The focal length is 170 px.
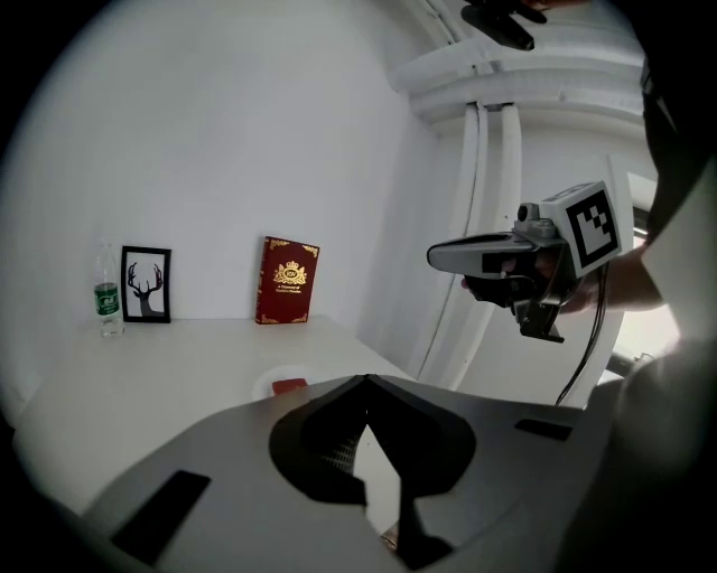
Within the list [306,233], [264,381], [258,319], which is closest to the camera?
[264,381]

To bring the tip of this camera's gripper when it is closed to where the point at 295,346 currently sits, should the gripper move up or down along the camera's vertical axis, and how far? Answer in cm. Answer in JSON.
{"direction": "down", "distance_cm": 10.6}

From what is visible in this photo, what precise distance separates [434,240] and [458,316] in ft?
1.572

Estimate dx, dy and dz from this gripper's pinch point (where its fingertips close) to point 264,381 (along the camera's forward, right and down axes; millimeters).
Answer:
(169, -192, 127)

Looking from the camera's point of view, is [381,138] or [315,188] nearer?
[315,188]

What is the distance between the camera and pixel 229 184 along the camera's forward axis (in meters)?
0.364

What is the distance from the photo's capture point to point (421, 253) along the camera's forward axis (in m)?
0.980

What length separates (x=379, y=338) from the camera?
974mm

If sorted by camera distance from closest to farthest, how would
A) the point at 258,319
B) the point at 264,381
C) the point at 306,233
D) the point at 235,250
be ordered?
the point at 264,381, the point at 235,250, the point at 258,319, the point at 306,233

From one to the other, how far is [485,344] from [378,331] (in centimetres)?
55.1

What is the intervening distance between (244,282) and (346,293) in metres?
0.410

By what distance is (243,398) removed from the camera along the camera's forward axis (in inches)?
8.76

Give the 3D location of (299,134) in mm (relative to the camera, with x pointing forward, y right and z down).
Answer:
(431, -201, -513)

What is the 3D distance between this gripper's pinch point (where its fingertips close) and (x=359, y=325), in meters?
0.743

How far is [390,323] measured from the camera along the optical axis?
1005 mm

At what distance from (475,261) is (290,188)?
0.566m

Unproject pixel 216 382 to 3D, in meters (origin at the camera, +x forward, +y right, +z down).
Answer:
(0.231, -0.263, 0.173)

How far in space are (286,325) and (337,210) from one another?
458 mm

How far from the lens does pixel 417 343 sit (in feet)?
2.558

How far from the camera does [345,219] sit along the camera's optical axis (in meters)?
0.644

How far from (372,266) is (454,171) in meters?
0.763

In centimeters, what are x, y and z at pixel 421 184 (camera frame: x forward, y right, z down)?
(86.3, 36.0, -60.9)

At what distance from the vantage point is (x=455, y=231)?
66.1cm

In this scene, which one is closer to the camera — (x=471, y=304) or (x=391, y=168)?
(x=471, y=304)

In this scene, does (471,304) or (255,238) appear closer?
(255,238)

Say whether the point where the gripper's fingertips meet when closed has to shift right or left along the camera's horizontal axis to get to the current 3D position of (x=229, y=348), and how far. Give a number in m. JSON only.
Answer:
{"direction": "left", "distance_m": 0.321}

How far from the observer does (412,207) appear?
0.866 metres
